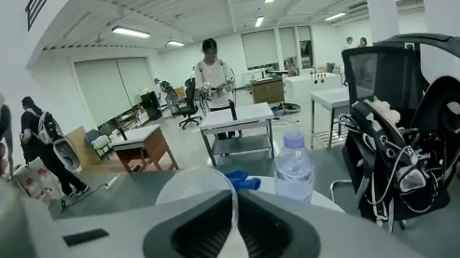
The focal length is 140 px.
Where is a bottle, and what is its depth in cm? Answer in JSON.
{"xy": [295, 169], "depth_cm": 19.4}
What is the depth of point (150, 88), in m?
5.103
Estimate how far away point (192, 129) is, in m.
3.306
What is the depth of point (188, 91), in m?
3.236
